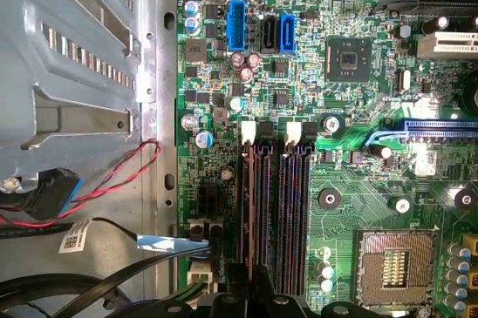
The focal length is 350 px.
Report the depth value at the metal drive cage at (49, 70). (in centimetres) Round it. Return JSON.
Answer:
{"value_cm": 8}
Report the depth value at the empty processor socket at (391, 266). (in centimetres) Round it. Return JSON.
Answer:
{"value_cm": 19}
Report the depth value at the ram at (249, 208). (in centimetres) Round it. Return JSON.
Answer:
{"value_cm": 17}
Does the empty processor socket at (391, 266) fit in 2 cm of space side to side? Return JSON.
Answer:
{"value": false}
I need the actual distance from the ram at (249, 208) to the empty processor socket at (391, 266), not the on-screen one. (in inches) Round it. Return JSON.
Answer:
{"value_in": 3}
